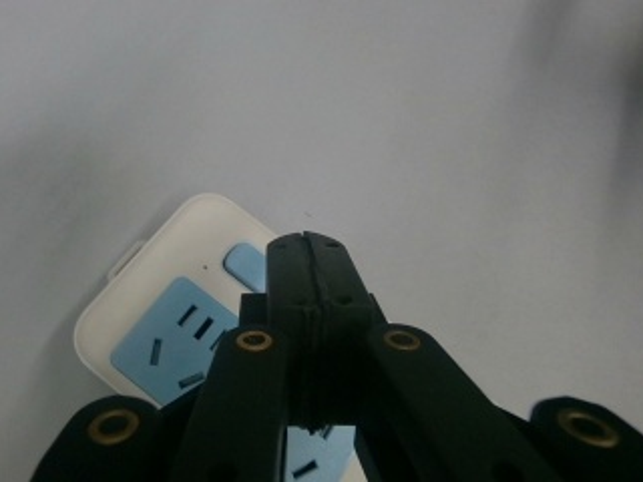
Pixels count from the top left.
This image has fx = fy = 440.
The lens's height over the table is 0.169 m.
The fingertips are 0.063 m off the table.
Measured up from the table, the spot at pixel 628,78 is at 0.000 m.
